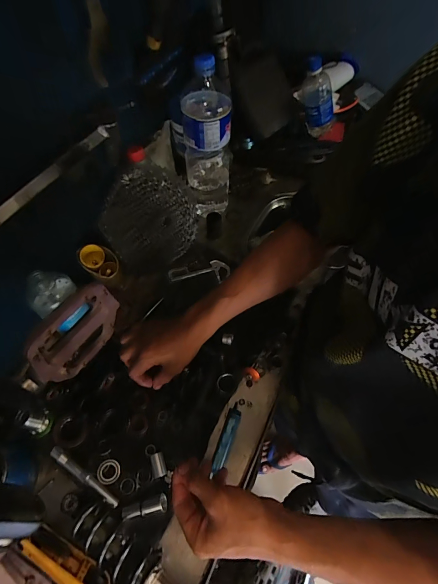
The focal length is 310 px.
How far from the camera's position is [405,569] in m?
0.288

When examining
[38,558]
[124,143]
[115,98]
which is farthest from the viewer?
[124,143]

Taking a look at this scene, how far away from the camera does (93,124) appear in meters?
0.491

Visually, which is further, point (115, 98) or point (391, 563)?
point (115, 98)

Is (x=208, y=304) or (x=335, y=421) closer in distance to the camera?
(x=335, y=421)

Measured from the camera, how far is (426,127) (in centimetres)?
21.1

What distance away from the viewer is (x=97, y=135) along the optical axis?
0.485 metres

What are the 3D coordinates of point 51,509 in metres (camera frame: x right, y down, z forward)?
(-0.241, 0.313, 0.451)

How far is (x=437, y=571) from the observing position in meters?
0.283

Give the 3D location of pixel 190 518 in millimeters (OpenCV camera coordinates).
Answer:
(-32, 252, 350)

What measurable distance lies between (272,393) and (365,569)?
0.818 feet

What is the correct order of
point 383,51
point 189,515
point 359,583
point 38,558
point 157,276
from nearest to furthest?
point 359,583 → point 189,515 → point 38,558 → point 157,276 → point 383,51

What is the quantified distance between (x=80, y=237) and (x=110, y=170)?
0.130 metres

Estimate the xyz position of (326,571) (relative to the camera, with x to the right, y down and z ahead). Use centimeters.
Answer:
(10.0, 26.0, 29.4)

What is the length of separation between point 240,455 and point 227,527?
17.2 cm

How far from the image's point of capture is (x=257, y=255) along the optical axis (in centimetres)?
45.2

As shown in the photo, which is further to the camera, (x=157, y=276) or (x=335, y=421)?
(x=157, y=276)

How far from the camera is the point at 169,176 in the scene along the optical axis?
0.605 metres

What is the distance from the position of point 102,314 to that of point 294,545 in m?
0.292

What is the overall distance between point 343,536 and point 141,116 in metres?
0.652

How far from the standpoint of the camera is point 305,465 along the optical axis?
3.832 ft

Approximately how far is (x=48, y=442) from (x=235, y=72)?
32.11 inches

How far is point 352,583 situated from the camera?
11.50 inches
